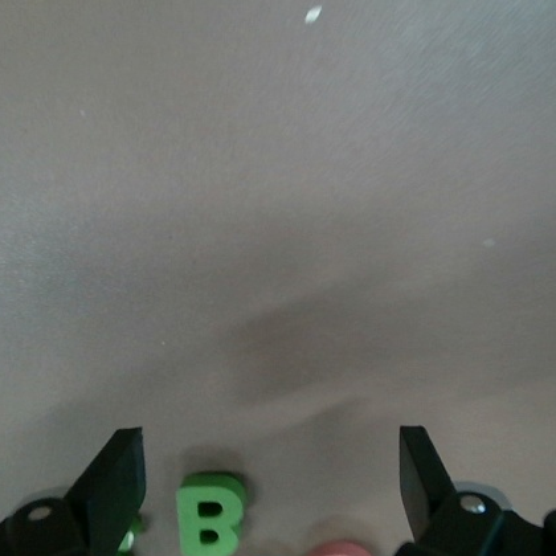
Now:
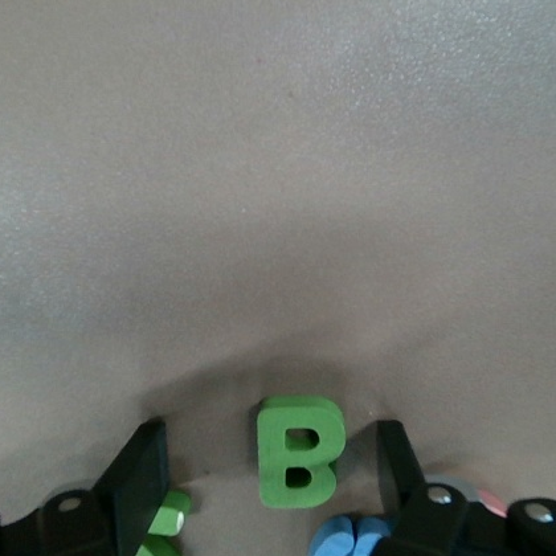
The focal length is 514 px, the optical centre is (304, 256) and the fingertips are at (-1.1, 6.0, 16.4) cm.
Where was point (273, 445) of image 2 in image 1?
[189, 513]
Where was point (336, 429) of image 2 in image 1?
[236, 503]
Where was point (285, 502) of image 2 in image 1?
[200, 555]
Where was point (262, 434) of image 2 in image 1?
[180, 505]
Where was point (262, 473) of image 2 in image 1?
[182, 533]
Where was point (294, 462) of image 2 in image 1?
[205, 526]
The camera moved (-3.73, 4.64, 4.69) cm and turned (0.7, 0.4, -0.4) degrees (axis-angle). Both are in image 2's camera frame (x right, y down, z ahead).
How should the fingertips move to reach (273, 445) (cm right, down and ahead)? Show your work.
In image 1: (189, 513)
Lens distortion: small
Corrected for the turn = (189, 513) rotated by (-0.7, -0.4, 0.4) degrees = (183, 520)
Parallax in x = 183 − 273 = -90 px
Pixels from centre = 183 − 304 = -121 px
Depth = (focal length × move right − pixels from centre × move ahead) / parallax = (514 × (-3.73) − (-121) × 4.69) / (-90) = (-1917.22 − (-567.49)) / (-90) = -1349.73 / (-90) = 15.0 cm
Right of the camera = (x − centre x) × depth / focal length = (273 − 304) × 15.0 / 514 = -0.9 cm
Down from the camera = (y − centre y) × depth / focal length = (445 − 256) × 15.0 / 514 = 5.5 cm
Offset = (right, down, depth) − fingertips = (-0.9, 5.5, 15.0) − (-1.1, 6.0, 16.4) = (0.2, -0.5, -1.4) cm
Between the fingers? yes
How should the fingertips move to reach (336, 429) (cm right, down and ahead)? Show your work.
In image 1: (236, 503)
Lens distortion: small
Corrected for the turn = (236, 503) rotated by (-0.7, -0.4, 0.4) degrees = (230, 511)
Parallax in x = 230 − 336 = -106 px
Pixels from centre = 230 − 304 = -74 px
Depth = (focal length × move right − pixels from centre × move ahead) / parallax = (514 × (-3.73) − (-74) × 4.69) / (-106) = (-1917.22 − (-347.06)) / (-106) = -1570.16 / (-106) = 14.8 cm
Right of the camera = (x − centre x) × depth / focal length = (336 − 304) × 14.8 / 514 = 0.9 cm
Down from the camera = (y − centre y) × depth / focal length = (429 − 256) × 14.8 / 514 = 5.0 cm
Offset = (right, down, depth) − fingertips = (0.9, 5.0, 14.8) − (-1.1, 6.0, 16.4) = (2.0, -1.0, -1.6) cm
Between the fingers? maybe
